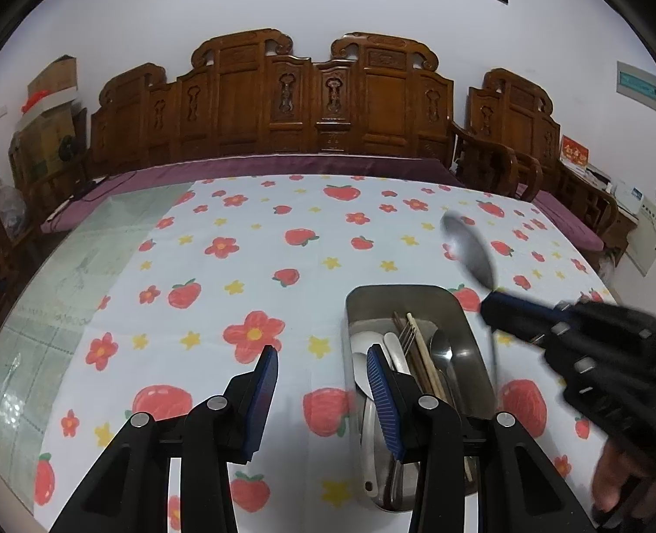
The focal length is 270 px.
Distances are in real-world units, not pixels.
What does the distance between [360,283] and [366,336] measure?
0.335ft

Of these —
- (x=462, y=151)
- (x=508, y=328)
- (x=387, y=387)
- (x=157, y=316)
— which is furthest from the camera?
(x=462, y=151)

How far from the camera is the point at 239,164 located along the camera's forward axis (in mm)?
1052

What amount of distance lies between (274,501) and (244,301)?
22.9cm

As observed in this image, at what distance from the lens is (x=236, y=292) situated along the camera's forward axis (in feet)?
1.08

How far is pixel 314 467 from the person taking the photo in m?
0.17

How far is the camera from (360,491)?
15.5 cm

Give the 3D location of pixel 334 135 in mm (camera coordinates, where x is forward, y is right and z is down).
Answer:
(1157, 34, -617)

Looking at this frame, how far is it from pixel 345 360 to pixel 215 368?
0.438ft

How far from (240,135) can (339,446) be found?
1.32 metres

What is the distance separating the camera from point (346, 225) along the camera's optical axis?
18.14 inches

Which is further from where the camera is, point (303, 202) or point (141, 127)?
point (141, 127)

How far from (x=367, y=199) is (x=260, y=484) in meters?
0.52

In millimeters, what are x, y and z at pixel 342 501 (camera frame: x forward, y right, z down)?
(152, 12, 186)

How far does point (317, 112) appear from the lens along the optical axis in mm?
1112

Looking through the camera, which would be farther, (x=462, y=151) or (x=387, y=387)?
(x=462, y=151)

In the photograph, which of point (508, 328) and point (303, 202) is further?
point (303, 202)

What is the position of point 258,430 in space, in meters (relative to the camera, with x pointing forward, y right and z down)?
(0.079, -0.024, 0.057)

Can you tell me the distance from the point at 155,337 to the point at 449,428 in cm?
31.8

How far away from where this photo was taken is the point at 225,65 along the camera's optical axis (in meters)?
0.98

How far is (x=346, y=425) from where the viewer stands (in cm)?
20.7

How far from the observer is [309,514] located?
0.465 feet

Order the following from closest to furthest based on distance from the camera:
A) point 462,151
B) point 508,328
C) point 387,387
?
point 387,387 < point 508,328 < point 462,151
